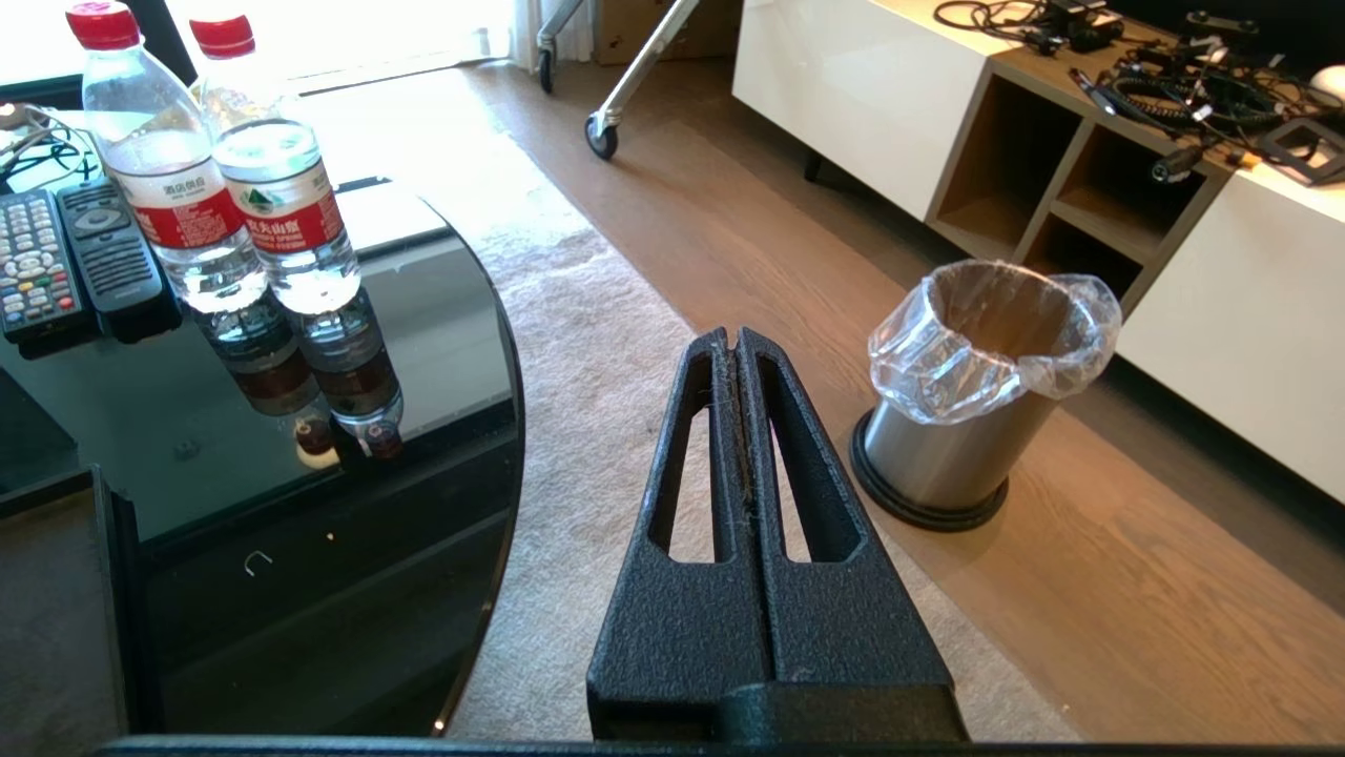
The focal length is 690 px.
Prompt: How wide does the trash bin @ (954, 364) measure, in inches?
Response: 8.5 in.

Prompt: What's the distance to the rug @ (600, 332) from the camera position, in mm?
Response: 1175 mm.

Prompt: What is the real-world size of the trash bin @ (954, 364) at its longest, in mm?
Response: 363 mm.

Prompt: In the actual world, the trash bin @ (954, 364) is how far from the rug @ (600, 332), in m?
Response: 0.613 m.

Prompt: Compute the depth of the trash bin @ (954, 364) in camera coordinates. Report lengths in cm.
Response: 73.6 cm.

